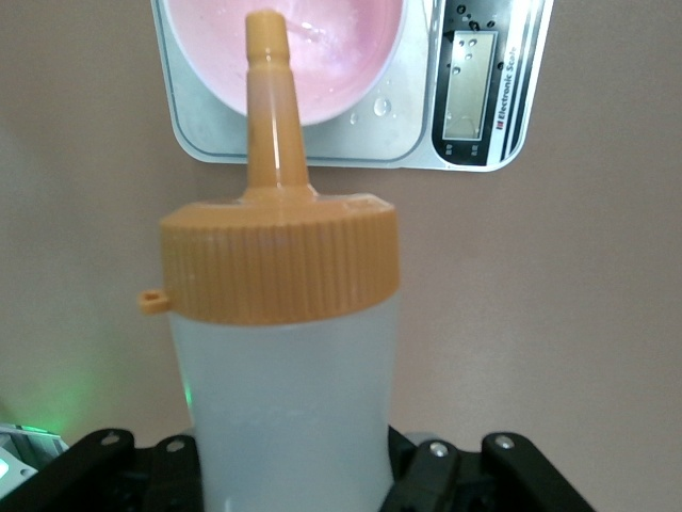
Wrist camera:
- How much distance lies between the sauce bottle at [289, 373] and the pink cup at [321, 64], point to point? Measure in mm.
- 161 millimetres.
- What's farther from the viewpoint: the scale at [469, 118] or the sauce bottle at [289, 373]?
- The scale.
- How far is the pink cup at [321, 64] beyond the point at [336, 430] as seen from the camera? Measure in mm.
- 107 millimetres.
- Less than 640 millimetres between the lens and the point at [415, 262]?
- Yep.
